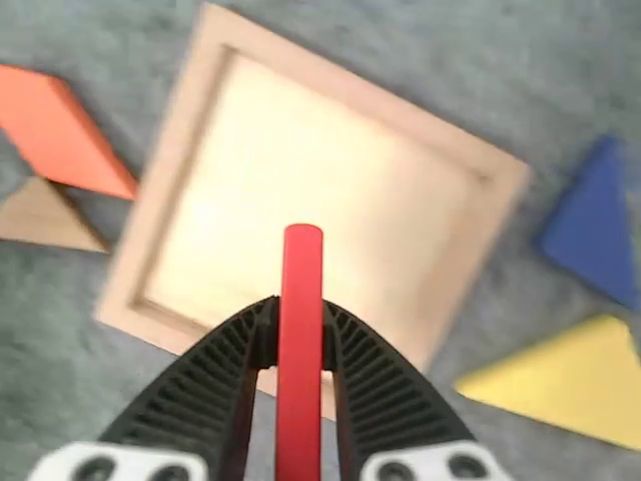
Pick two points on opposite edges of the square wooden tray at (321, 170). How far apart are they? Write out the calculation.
Actual size ≈ 13.3 cm
Edges: (149, 159), (466, 292)
Size in the image = sqrt((466 - 149)^2 + (292 - 159)^2) = 344 px
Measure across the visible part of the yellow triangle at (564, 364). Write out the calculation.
Actual size ≈ 4.3 cm
Edges: (546, 423), (576, 326)
Size in the image = sqrt((576 - 546)^2 + (423 - 326)^2) = 102 px
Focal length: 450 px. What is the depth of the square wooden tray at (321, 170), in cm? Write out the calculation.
Distance from the camera = focal length * actual size / size in the image = 450 * 13.3 / 344 = 17.4 cm
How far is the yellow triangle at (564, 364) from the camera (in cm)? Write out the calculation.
Distance from the camera = focal length * actual size / size in the image = 450 * 4.3 / 102 = 19.0 cm
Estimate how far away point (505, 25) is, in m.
0.166
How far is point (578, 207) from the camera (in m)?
0.170
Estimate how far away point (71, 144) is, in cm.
18.2
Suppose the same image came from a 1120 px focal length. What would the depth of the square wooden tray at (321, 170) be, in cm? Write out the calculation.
Distance from the camera = focal length * actual size / size in the image = 1120 * 13.3 / 344 = 43.3 cm
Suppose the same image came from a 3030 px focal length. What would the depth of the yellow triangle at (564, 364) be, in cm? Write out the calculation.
Distance from the camera = focal length * actual size / size in the image = 3030 * 4.3 / 102 = 127.7 cm
